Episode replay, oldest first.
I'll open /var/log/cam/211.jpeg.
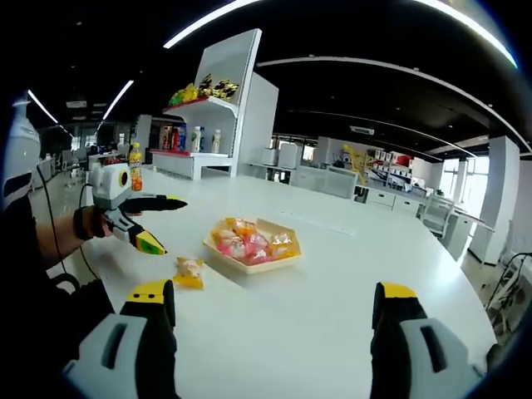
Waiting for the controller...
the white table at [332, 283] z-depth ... 292 mm.
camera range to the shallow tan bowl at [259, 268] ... 280 mm.
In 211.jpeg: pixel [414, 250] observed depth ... 430 mm.
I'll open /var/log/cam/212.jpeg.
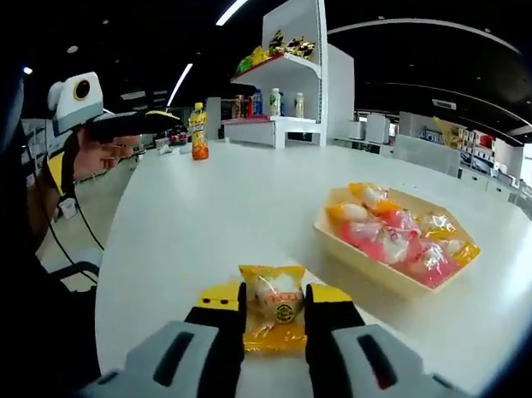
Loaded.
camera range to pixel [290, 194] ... 316 mm.
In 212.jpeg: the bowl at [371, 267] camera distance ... 113 mm.
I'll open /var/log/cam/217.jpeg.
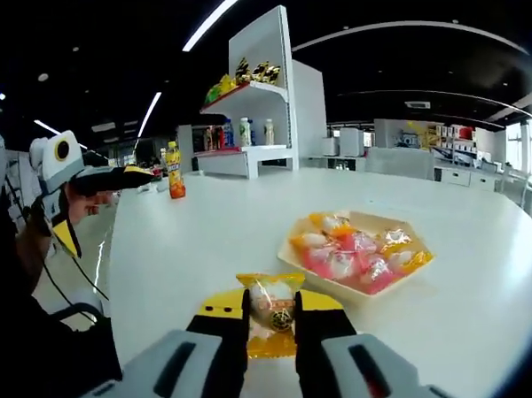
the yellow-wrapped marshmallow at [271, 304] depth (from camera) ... 92 mm.
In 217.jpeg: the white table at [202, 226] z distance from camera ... 393 mm.
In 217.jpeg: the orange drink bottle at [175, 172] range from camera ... 646 mm.
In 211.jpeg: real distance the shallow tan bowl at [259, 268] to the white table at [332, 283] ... 143 mm.
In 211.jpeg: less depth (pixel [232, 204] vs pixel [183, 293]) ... Pixel [183, 293].
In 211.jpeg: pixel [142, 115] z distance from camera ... 4981 mm.
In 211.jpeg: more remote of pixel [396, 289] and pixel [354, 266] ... Pixel [354, 266].
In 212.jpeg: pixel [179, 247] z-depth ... 175 mm.
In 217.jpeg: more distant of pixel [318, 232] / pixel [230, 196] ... Pixel [230, 196].
